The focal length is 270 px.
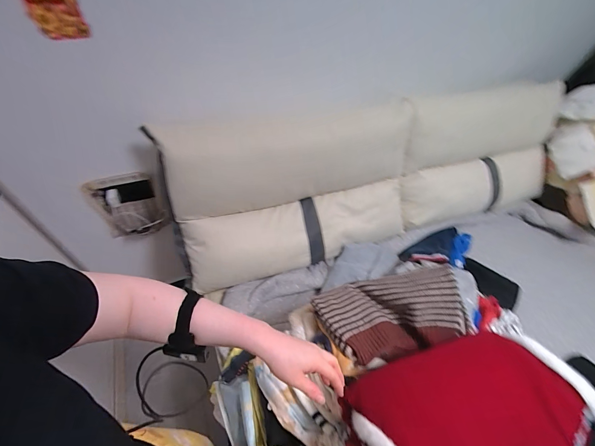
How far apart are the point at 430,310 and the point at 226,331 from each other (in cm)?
48.6

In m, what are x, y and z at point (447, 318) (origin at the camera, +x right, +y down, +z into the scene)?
(0.346, 0.221, 0.627)

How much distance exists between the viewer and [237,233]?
1.018 m

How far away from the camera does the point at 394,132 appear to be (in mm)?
1008

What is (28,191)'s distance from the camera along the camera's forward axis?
3.548 feet

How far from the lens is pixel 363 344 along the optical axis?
0.608 m

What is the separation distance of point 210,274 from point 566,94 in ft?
6.163

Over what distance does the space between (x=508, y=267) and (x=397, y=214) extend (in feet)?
1.868

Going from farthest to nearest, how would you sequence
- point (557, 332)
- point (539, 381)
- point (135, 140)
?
point (557, 332) > point (135, 140) > point (539, 381)

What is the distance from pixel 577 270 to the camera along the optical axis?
1.268 metres

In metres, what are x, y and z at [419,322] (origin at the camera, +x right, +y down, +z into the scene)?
(0.290, 0.236, 0.644)

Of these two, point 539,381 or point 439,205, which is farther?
point 439,205

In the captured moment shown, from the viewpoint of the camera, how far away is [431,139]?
1208mm

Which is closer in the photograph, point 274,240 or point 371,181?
point 274,240

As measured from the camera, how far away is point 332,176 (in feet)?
3.585

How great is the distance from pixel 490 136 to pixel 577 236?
666mm

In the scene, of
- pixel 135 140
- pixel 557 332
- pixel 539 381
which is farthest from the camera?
pixel 557 332

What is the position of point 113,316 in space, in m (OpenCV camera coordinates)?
(-0.248, 0.126, 0.365)

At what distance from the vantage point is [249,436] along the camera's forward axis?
67.9 cm

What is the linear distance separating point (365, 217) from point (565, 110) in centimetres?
117.7

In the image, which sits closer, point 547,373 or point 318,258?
point 547,373

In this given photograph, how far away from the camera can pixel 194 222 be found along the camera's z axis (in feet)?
3.139

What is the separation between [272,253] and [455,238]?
73.9 cm
